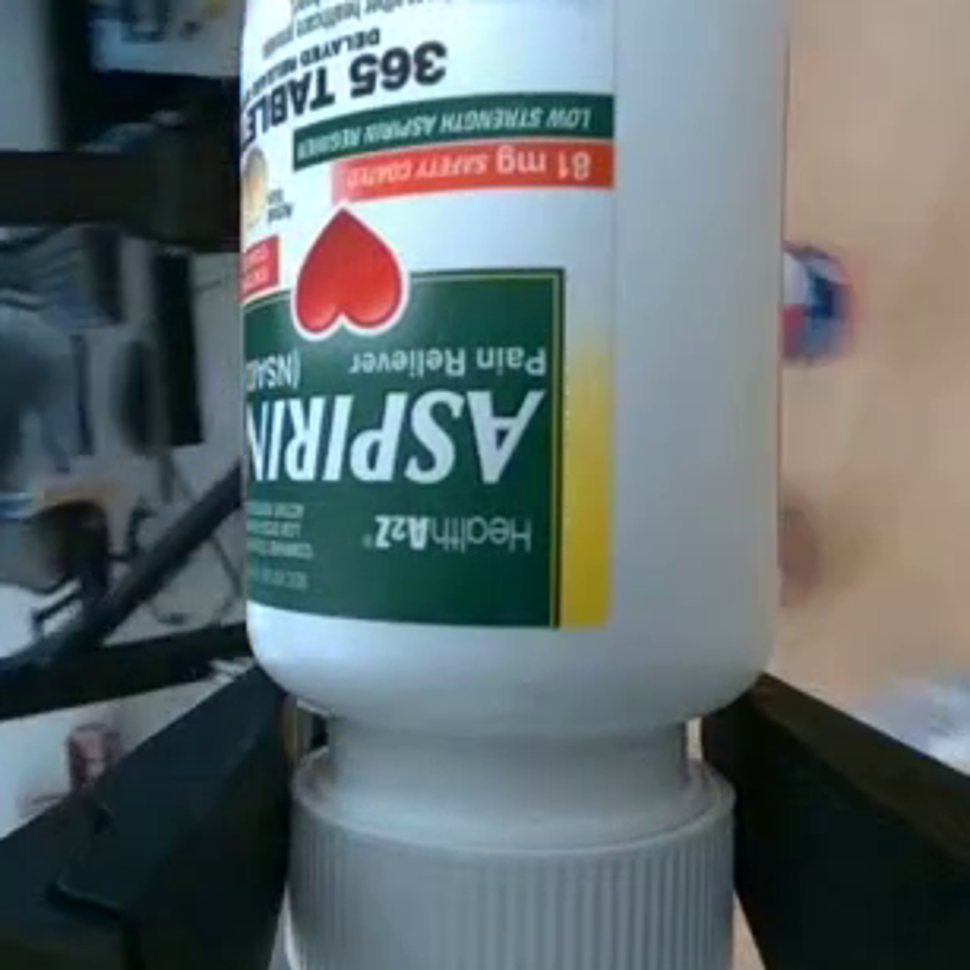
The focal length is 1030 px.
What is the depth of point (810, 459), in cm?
34.3
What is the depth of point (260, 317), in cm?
8.8
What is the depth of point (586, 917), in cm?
8.0
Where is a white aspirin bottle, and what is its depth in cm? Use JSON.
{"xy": [510, 102], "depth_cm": 7.7}
